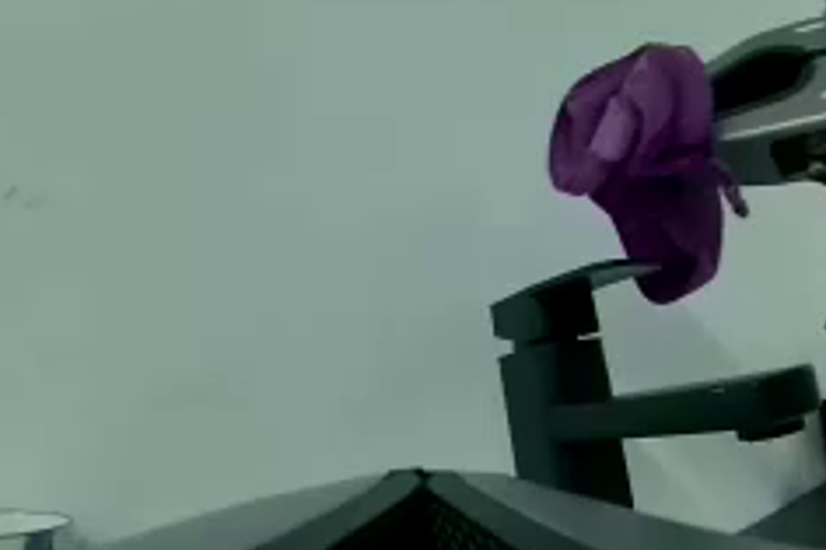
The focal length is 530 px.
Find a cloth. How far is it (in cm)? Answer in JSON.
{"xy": [642, 162], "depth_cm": 22.1}
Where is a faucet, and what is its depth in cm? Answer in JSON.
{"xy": [607, 404], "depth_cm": 20.9}
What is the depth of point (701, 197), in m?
0.24
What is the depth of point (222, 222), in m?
0.28
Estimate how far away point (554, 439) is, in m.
0.23
